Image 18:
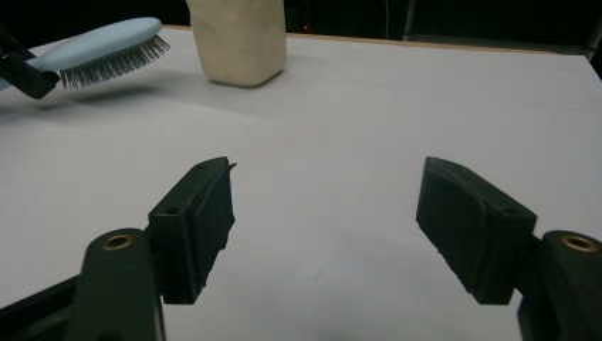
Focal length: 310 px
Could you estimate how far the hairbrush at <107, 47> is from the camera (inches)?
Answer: 11.5 in
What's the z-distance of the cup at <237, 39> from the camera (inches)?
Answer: 11.7 in
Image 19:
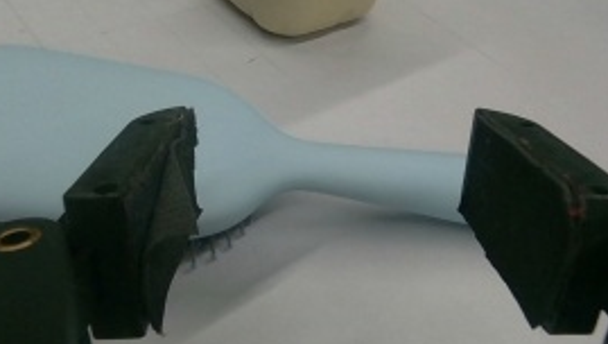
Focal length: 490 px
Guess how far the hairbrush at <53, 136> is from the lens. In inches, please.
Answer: 5.6 in
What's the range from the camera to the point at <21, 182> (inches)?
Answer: 5.2 in
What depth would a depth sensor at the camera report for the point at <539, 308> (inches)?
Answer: 3.4 in
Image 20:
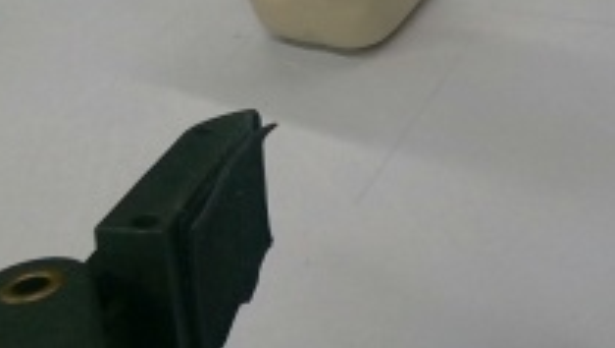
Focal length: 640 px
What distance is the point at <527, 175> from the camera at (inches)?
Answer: 9.1 in
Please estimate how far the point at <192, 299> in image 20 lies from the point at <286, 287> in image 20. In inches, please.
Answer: 6.1 in
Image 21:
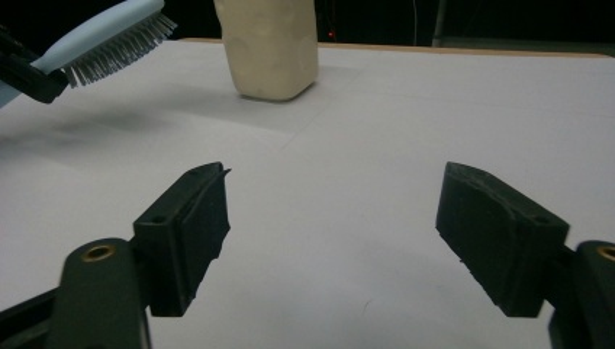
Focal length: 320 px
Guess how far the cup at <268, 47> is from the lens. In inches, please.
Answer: 11.7 in
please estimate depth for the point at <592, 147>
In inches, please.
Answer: 8.8 in
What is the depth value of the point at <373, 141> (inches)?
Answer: 10.1 in
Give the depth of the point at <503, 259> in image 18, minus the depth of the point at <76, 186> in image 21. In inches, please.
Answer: -6.8 in
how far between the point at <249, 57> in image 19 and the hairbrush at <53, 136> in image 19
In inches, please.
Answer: 5.1 in
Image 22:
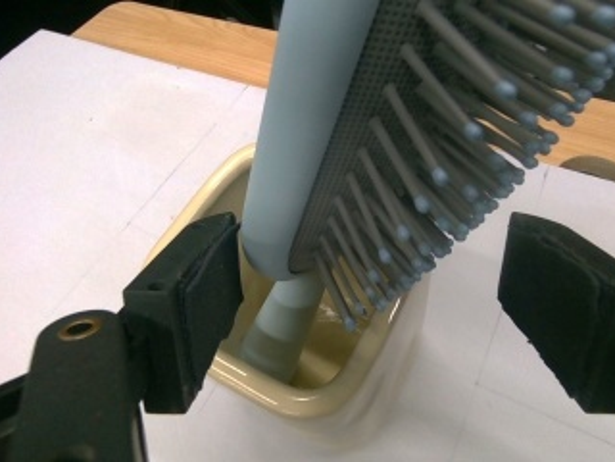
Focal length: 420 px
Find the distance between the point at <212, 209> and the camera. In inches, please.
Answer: 6.1 in
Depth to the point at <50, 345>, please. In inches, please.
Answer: 2.5 in
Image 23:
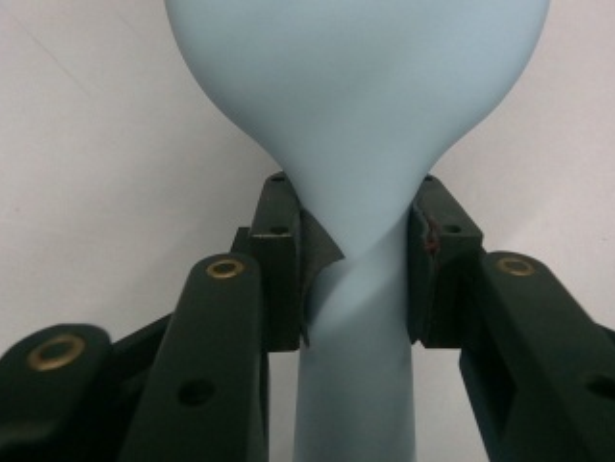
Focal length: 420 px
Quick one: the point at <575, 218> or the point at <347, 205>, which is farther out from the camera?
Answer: the point at <575, 218>
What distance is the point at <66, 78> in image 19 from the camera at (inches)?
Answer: 6.2 in
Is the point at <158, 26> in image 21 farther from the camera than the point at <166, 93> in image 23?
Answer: yes
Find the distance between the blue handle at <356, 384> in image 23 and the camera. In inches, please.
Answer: 3.4 in
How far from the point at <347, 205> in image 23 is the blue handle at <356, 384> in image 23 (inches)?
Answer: 1.5 in
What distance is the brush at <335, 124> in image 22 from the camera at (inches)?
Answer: 2.7 in
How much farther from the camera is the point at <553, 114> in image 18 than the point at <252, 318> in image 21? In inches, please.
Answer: 4.6 in
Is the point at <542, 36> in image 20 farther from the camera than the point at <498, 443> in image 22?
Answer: yes
